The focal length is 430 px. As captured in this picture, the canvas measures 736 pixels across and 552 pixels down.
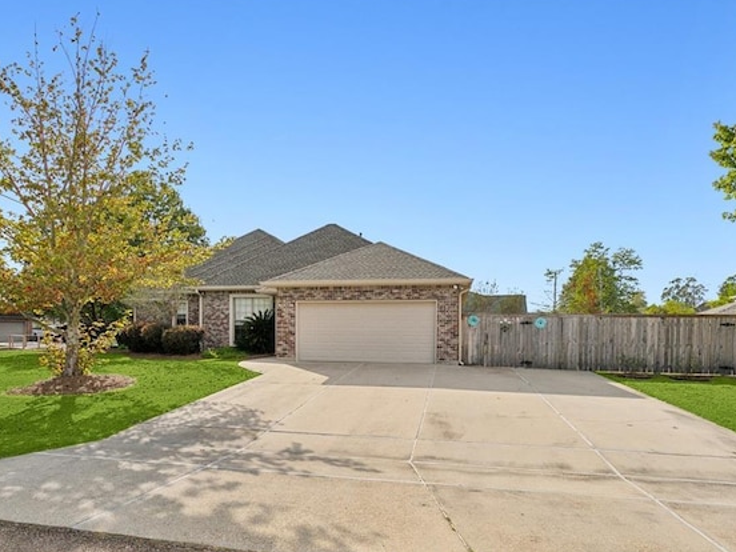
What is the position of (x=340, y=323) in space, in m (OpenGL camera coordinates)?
(-0.89, -1.53, -13.71)

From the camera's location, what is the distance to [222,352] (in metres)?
15.0

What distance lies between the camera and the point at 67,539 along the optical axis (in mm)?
3228

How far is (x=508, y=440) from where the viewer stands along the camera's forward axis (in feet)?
19.4

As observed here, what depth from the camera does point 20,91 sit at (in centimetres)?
835

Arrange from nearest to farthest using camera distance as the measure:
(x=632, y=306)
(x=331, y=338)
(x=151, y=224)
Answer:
(x=151, y=224), (x=331, y=338), (x=632, y=306)

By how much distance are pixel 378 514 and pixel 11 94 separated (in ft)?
33.6

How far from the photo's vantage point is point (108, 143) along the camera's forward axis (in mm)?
8974

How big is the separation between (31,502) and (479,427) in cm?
546

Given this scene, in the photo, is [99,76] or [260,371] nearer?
[99,76]

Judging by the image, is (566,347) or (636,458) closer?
(636,458)

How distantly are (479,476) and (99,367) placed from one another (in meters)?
11.7

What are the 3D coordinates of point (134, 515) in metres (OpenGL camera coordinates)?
(-1.97, -2.02, -3.55)

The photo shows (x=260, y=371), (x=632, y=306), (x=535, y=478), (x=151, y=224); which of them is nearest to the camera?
(x=535, y=478)

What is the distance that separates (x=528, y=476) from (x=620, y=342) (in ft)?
32.3

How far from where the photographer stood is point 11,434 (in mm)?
5878

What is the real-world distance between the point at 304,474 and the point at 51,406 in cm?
580

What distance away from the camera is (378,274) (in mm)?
13438

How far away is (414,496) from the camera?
4.03 meters

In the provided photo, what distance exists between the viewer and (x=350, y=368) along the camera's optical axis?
12061mm

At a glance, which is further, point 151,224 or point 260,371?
point 260,371

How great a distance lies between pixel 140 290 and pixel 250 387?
809cm

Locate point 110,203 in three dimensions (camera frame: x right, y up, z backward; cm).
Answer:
(-534, 150, -872)
